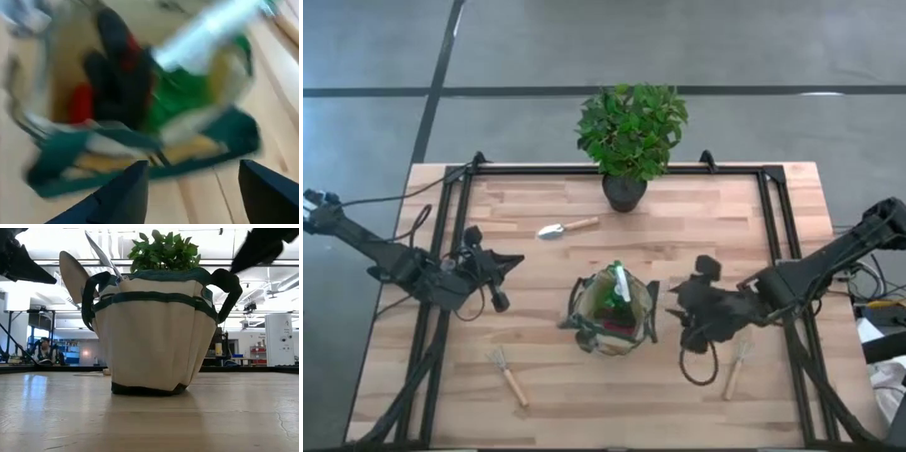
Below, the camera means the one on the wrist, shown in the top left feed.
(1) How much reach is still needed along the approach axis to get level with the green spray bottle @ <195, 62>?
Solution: 9.5 centimetres.
